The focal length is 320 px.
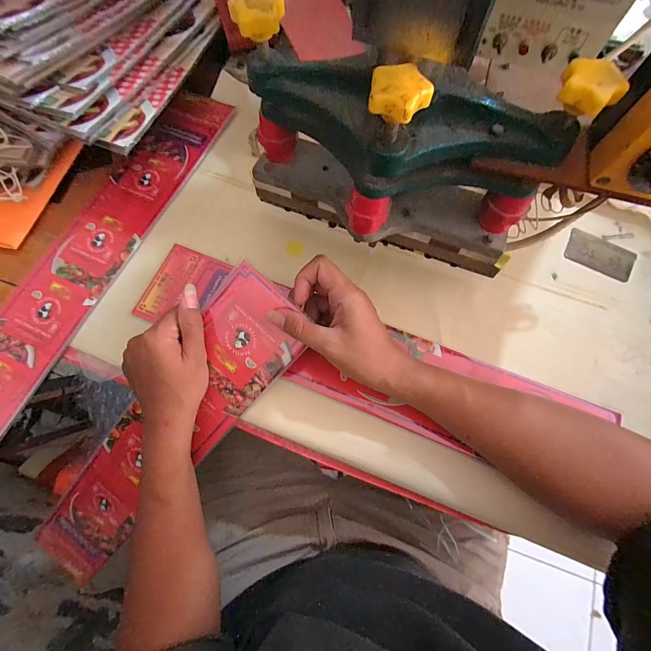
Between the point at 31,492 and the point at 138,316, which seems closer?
the point at 138,316

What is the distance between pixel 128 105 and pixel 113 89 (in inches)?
0.75

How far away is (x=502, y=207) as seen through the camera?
0.922 feet

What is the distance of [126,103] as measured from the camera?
38.8 cm

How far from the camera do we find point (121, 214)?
1.428 ft

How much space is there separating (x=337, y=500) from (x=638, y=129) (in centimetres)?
51.9

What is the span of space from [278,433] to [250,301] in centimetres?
14.7

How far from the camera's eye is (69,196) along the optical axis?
452 millimetres

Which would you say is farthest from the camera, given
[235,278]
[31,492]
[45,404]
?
[45,404]

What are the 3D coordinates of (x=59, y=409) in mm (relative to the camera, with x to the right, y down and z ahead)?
(-893, 283, 1085)

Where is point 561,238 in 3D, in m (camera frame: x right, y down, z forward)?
(0.306, -0.113, 0.420)

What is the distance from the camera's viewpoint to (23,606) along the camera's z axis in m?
0.55

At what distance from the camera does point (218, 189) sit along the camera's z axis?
17.83 inches

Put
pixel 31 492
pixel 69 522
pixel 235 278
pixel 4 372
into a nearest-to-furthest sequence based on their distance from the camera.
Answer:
pixel 235 278 < pixel 4 372 < pixel 69 522 < pixel 31 492

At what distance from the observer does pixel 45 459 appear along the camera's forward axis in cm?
102.5

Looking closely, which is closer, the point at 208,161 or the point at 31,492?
the point at 208,161

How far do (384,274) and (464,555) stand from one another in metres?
0.40

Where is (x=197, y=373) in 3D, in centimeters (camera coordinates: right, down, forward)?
(-13.1, 4.9, 33.1)

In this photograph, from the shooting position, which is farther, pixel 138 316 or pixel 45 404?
pixel 45 404

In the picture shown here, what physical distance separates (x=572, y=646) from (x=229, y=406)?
731 millimetres

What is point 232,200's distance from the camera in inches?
17.60

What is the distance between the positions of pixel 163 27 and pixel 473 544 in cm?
79.9

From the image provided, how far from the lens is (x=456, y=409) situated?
30.0 centimetres
